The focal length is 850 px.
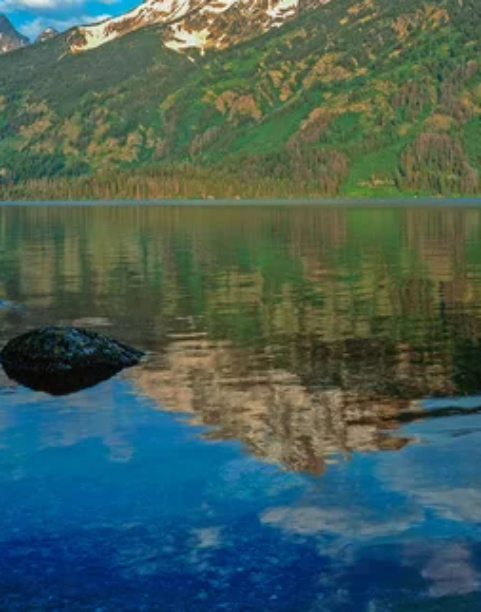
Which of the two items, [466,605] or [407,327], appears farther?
[407,327]

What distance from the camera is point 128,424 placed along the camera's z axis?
86.3ft

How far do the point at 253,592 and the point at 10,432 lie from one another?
13.5m

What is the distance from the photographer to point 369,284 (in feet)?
206

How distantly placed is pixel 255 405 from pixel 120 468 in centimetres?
687

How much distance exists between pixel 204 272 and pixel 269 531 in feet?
188

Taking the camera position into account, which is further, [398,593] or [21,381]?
[21,381]

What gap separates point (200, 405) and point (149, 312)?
2319 centimetres

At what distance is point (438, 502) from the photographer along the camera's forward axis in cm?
1856

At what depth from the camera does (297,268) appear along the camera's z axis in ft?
249

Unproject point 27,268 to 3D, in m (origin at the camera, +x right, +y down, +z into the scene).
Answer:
(-19.89, -3.52, 81.38)

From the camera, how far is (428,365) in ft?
111

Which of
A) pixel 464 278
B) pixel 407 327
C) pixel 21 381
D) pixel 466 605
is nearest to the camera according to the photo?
pixel 466 605

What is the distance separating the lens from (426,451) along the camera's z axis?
879 inches

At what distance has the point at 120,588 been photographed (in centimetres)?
1479

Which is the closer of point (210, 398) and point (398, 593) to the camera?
point (398, 593)

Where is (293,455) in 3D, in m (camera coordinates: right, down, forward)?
(1.41, 3.90, 22.39)

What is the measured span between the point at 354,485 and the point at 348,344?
61.3 feet

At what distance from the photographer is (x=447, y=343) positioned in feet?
126

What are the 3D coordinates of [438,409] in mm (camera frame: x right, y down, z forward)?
(6337, 3327, 26991)

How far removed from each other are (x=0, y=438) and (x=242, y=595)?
13.1 m

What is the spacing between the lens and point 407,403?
91.2 feet

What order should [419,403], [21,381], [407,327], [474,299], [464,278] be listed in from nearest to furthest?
[419,403] → [21,381] → [407,327] → [474,299] → [464,278]
